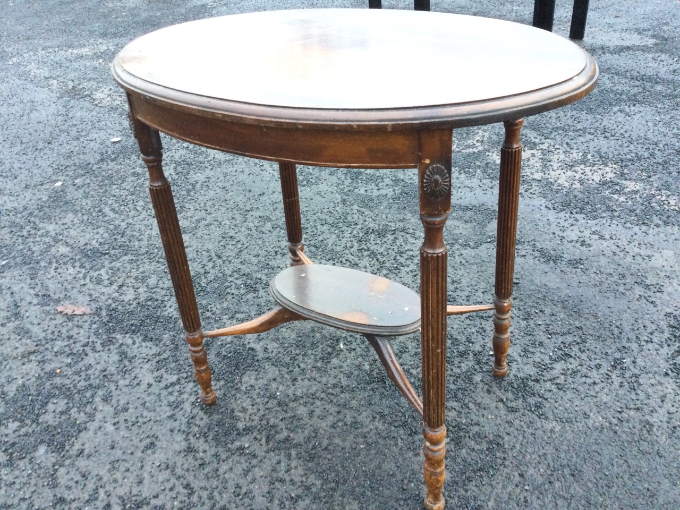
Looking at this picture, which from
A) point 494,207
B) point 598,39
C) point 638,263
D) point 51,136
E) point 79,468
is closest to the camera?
point 79,468

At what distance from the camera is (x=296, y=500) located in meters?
1.37

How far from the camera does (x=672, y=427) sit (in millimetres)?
1503

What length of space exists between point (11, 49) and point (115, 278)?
408 centimetres

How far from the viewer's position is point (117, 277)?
7.32ft

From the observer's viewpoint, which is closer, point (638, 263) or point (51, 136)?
point (638, 263)

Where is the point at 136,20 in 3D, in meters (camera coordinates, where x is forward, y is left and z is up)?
(5.68, 1.97, 2.28)

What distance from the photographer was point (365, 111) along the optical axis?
36.1 inches

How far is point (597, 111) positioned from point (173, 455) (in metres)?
3.00

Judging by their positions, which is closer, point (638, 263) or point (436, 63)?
point (436, 63)

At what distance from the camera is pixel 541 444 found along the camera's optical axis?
148cm

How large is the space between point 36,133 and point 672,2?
527 centimetres

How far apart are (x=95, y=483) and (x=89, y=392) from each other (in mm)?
346

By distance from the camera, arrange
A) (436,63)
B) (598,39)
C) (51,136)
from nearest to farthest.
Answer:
(436,63)
(51,136)
(598,39)

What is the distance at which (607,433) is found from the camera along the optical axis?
4.92 ft

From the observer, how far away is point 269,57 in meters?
1.25

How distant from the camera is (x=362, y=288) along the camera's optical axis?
1.70 m

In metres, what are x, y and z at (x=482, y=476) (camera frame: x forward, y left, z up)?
(1.41, -0.34, -0.53)

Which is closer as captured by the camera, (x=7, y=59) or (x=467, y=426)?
(x=467, y=426)

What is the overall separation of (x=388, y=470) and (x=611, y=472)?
53cm

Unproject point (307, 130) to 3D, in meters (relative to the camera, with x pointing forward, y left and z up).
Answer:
(0.96, 0.05, 0.20)

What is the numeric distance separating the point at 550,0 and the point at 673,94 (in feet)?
3.95

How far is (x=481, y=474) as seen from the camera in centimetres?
141
